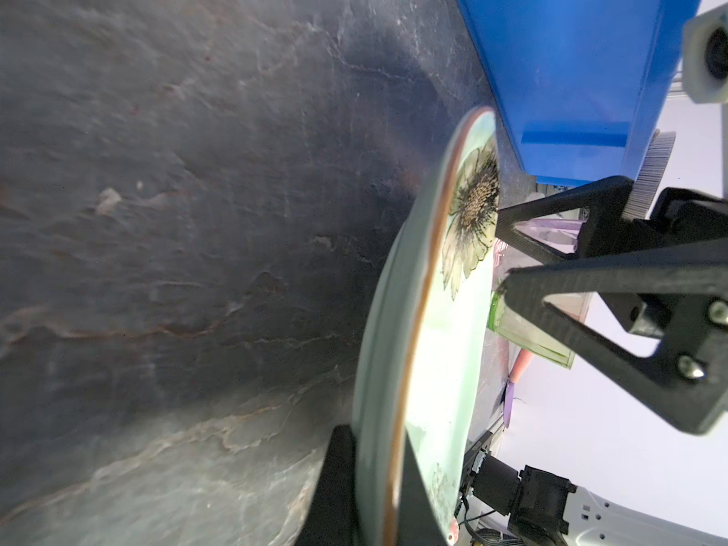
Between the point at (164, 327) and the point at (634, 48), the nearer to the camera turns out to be the point at (164, 327).
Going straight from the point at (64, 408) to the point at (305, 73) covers 11.1 cm.
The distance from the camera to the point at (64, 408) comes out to 7.3 cm.
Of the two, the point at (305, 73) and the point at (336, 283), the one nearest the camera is the point at (305, 73).
